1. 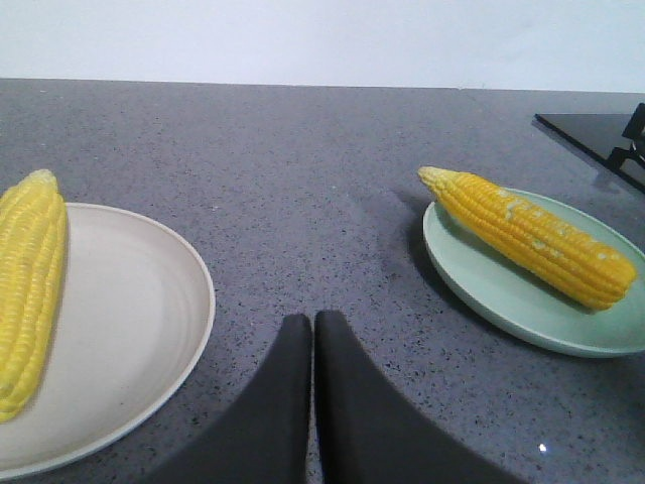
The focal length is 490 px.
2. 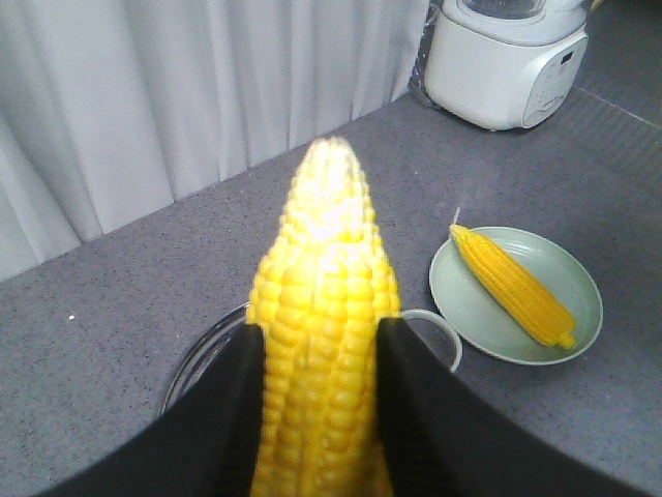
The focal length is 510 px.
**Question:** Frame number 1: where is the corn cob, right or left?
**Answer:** Right.

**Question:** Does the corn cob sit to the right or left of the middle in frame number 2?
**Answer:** Right.

